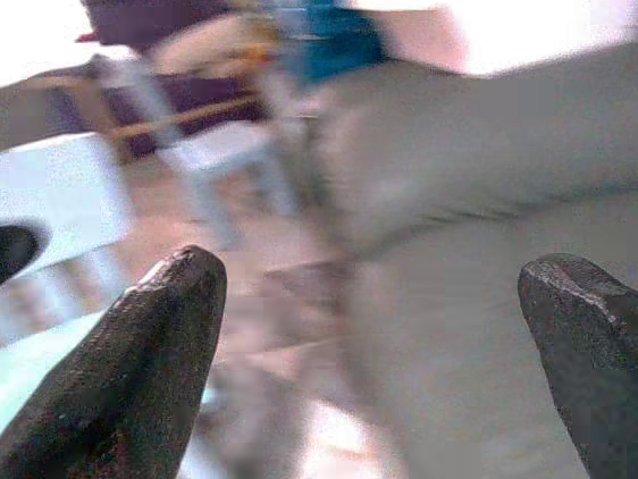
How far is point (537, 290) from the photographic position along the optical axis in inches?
3.66

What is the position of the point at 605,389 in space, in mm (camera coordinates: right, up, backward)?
(45, -24, -72)

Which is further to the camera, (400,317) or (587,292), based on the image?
(400,317)

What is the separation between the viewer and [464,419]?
0.463 m

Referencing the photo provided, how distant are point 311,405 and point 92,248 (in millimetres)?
567

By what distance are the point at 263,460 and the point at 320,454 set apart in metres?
0.122

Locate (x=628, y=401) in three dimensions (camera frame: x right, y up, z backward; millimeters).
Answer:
(45, -24, -66)

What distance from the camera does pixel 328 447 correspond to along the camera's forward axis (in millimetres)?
954

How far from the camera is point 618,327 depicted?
0.068m

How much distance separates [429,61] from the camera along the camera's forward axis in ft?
2.807

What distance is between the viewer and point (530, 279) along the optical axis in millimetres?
96

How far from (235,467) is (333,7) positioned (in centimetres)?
97.2

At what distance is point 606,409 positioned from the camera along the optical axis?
0.072 metres

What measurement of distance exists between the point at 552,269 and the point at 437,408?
441 millimetres

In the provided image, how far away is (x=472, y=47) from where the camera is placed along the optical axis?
0.707m

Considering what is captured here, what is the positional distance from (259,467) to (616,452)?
1.006 metres

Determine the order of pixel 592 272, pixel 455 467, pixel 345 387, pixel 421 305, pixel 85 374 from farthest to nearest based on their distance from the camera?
pixel 345 387, pixel 421 305, pixel 455 467, pixel 592 272, pixel 85 374

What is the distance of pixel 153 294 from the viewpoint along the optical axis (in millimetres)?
76

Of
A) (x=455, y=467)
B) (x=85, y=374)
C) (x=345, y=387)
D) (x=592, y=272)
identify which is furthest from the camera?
(x=345, y=387)

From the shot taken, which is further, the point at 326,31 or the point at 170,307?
the point at 326,31

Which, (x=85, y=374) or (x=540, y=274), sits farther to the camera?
(x=540, y=274)

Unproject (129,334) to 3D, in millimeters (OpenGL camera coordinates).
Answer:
(-27, -14, -67)

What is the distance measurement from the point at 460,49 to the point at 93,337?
78.8 centimetres
